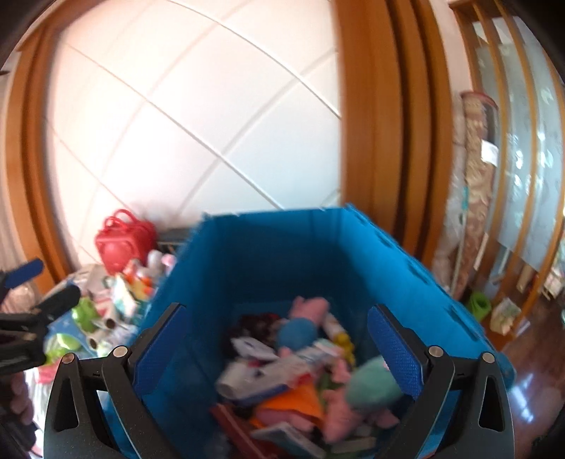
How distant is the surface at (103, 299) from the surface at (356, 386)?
Just about 0.705 meters.
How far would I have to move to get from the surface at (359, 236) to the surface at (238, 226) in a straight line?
My estimate is 0.307 meters.
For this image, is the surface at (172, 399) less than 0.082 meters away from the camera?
No.
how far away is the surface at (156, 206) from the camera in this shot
Maybe 0.780 meters.
